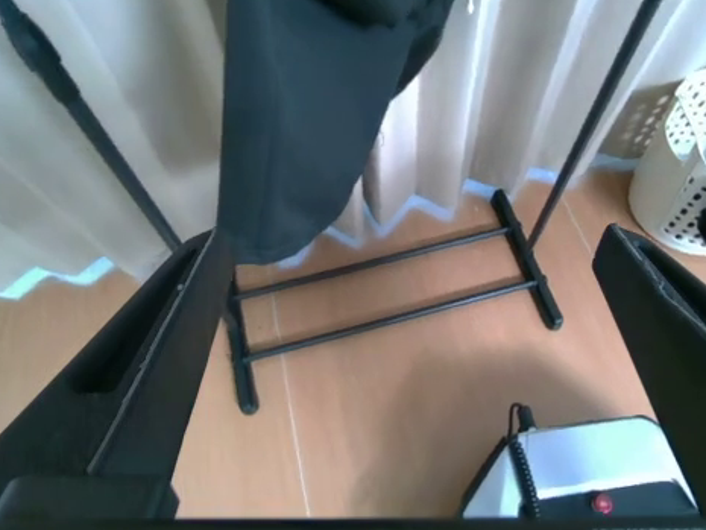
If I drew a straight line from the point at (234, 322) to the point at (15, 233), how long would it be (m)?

about 0.518 m

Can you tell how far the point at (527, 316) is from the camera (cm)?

about 123.2 cm

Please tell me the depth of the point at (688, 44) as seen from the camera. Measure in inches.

about 36.6 in

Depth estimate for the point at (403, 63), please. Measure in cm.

about 58.5 cm

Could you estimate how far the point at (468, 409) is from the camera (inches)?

about 44.6 in

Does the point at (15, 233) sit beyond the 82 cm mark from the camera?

yes

